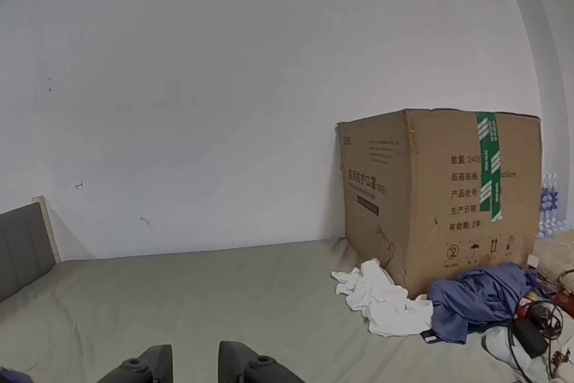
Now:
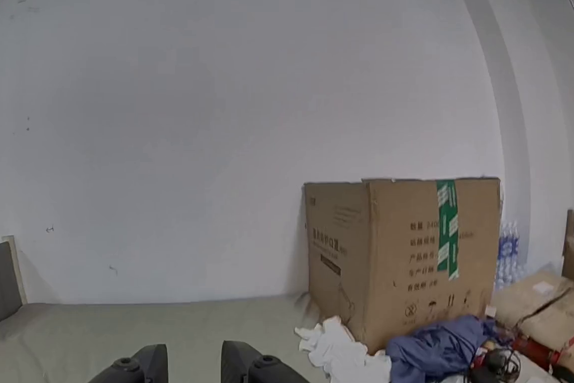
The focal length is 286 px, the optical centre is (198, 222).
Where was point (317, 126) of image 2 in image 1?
[347, 63]
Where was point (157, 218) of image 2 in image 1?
[186, 165]
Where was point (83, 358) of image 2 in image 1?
[114, 308]
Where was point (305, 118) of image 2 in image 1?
[333, 55]
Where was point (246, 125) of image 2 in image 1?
[272, 64]
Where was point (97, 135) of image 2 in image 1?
[119, 86]
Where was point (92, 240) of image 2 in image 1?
[121, 193]
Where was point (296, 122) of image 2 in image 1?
[325, 59]
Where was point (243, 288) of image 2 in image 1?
[278, 233]
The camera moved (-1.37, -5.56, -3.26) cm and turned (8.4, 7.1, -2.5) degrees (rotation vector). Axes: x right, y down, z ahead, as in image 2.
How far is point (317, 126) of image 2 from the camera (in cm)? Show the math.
Match in image 1: (347, 63)
Lens distortion: too large to triangulate
Depth by eye ≈ 118.2 cm
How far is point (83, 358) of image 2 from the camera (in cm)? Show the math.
Match in image 1: (114, 308)
Lens distortion: too large to triangulate
Depth by eye ≈ 82.8 cm
